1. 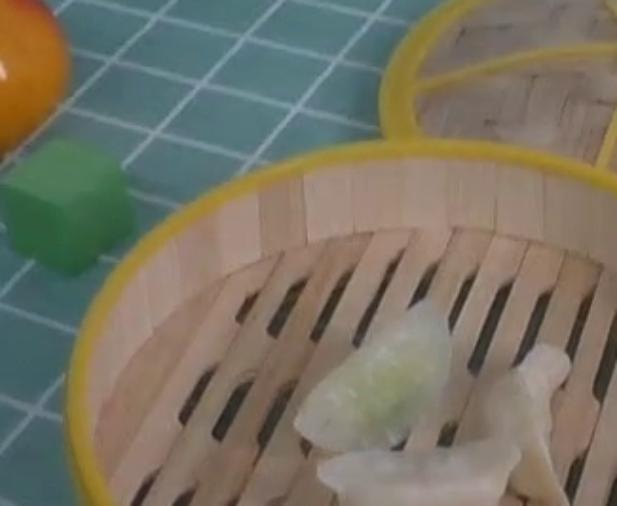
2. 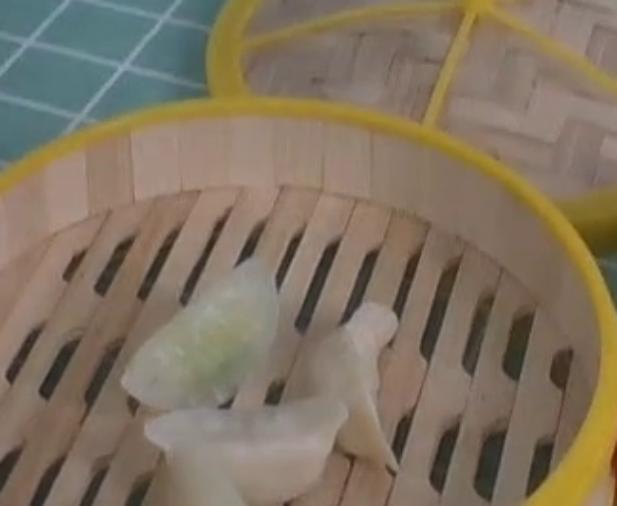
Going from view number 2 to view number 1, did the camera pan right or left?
Left
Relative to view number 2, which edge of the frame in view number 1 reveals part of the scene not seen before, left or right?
Left
